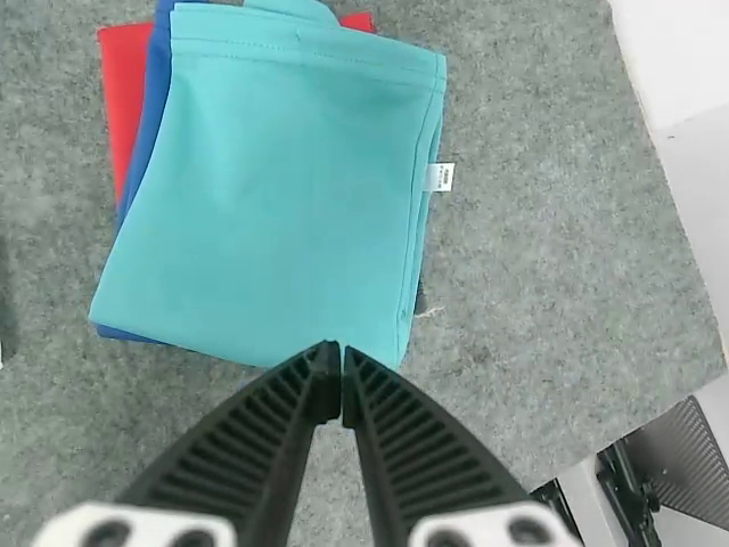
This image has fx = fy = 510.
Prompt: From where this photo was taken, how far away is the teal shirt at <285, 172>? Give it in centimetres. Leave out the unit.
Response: 24

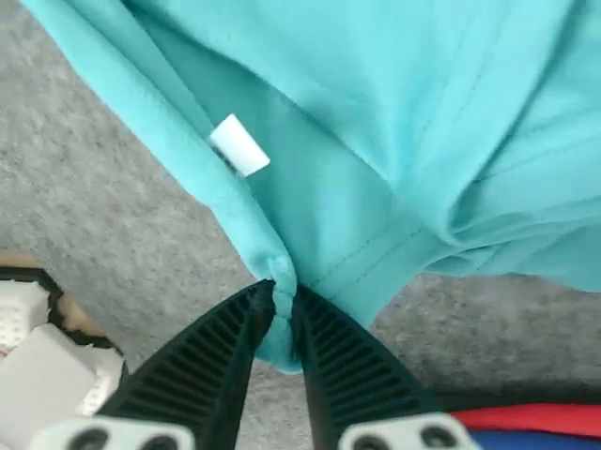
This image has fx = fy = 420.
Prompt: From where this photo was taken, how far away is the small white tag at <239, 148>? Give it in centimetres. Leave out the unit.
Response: 14

